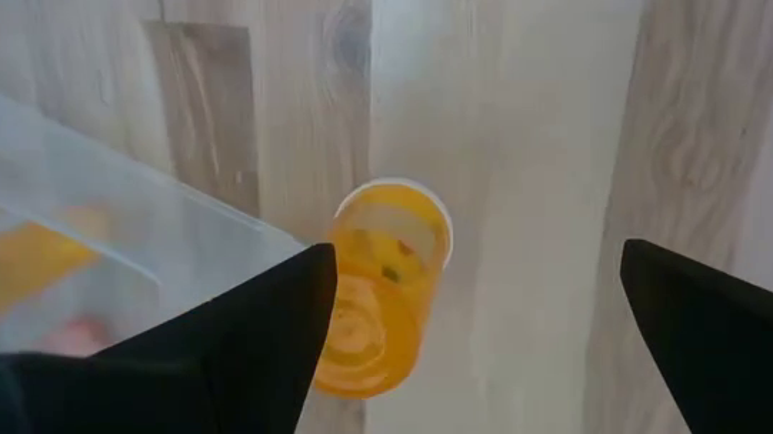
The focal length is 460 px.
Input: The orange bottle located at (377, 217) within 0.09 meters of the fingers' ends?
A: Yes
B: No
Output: A
